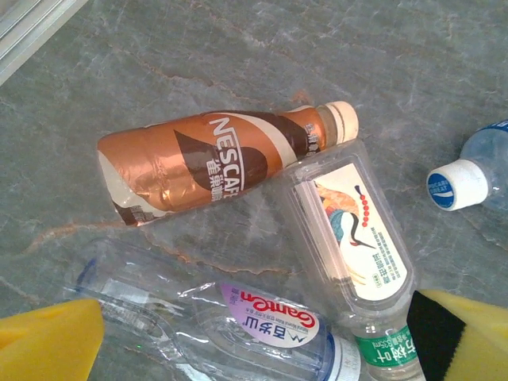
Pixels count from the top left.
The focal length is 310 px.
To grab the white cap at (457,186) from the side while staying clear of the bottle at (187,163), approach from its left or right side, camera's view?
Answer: right
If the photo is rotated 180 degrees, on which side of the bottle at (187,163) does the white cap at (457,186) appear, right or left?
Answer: left
